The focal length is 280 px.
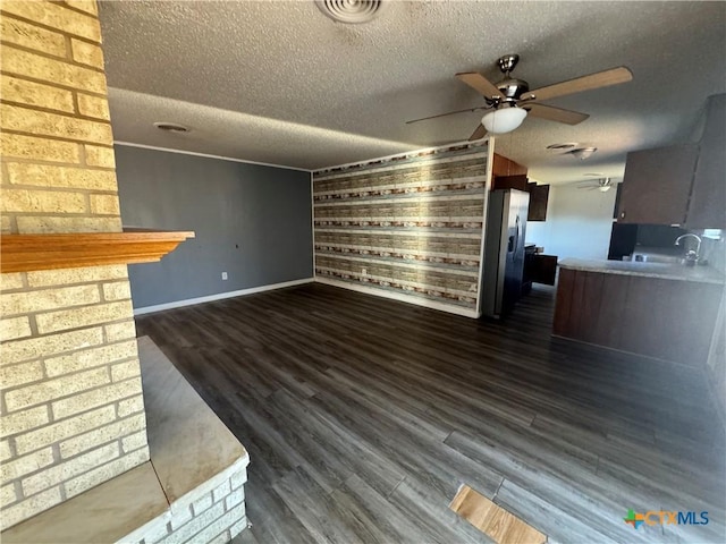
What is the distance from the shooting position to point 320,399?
7.47ft

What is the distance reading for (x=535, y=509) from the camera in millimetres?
1423

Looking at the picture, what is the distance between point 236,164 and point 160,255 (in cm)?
434

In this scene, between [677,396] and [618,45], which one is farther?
[677,396]

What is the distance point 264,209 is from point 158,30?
12.8 feet

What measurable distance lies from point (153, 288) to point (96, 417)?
3.85m

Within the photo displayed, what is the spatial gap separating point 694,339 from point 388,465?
127 inches

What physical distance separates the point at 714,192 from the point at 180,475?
12.7 ft

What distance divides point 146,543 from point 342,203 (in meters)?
5.18

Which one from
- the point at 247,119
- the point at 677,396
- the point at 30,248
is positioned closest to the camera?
the point at 30,248

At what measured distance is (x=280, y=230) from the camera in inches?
226

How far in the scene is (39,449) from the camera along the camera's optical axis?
1033mm

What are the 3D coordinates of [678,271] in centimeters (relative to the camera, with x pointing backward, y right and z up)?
(-285, 316, 1)

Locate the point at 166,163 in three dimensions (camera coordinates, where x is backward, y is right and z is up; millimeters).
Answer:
(-4262, -2945, 1621)

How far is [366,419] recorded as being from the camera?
2.05m

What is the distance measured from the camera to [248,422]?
6.65ft

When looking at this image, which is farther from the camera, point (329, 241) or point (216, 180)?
point (329, 241)

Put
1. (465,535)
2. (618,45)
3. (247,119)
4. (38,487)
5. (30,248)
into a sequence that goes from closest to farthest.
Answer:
(30,248)
(38,487)
(465,535)
(618,45)
(247,119)

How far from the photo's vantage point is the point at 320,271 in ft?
20.9

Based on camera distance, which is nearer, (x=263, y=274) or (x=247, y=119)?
(x=247, y=119)

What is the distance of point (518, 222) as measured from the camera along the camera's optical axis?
4.04 m

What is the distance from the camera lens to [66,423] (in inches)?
42.4

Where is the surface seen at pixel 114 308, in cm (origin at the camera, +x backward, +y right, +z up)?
(-114, -100, -15)
